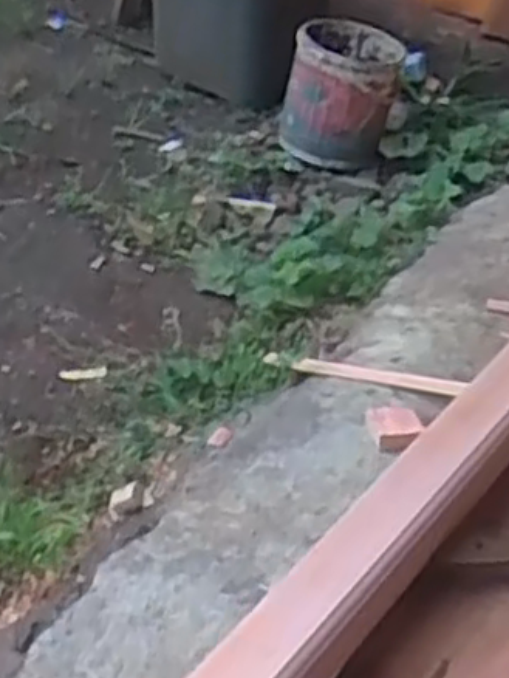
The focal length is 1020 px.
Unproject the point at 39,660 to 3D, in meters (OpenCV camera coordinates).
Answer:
(-0.185, 0.277, 0.868)

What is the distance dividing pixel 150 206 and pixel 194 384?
1.476 feet

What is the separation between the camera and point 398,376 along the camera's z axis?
3.643 ft

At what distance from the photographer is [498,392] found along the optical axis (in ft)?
2.685

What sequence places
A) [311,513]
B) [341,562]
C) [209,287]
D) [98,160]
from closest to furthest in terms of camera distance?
[341,562], [311,513], [209,287], [98,160]

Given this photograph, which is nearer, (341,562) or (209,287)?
(341,562)

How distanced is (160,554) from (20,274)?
21.94 inches

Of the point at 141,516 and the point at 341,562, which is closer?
the point at 341,562

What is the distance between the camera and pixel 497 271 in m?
1.291

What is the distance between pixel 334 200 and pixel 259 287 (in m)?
0.366

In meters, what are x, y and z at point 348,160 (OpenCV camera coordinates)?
(0.158, -0.299, 1.718)

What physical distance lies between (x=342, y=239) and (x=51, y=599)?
27.89 inches

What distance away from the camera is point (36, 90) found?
1821mm

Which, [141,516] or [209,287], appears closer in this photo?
[141,516]

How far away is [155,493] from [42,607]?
172mm

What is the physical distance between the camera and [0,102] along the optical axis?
1.773m

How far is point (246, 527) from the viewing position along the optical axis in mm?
960

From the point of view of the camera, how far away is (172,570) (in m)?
0.930

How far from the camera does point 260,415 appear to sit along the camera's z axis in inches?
44.48

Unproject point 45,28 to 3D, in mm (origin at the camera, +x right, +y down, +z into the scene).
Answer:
(-417, -618, 2058)

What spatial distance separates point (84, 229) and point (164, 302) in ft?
0.731

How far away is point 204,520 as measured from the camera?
3.258ft

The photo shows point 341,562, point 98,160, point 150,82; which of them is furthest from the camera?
point 150,82
